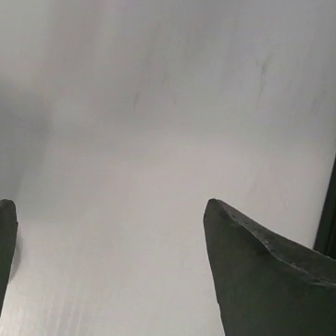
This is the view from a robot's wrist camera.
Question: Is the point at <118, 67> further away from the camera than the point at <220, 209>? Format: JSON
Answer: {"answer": true}

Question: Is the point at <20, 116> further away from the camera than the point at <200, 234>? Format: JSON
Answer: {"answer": false}

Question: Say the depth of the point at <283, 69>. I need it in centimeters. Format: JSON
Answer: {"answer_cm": 20.2}

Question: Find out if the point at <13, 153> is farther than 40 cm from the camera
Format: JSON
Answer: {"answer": false}

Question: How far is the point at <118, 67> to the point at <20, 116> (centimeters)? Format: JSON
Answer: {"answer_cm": 5.1}

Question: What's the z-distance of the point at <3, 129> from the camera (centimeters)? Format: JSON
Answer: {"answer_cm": 17.6}

